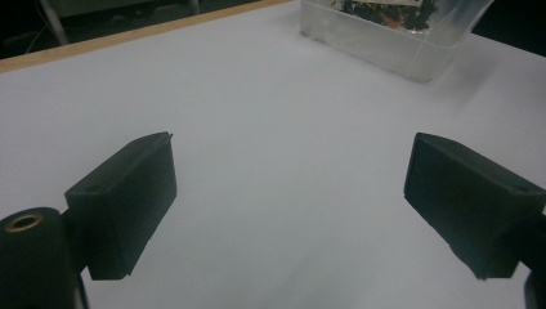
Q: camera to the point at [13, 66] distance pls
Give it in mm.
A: 333
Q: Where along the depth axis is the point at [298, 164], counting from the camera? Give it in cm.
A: 24.7
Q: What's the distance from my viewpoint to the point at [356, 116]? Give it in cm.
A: 30.4
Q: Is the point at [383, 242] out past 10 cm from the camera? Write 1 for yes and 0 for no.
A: 1
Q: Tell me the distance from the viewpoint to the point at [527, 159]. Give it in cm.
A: 28.0
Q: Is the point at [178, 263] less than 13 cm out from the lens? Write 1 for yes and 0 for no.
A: 0
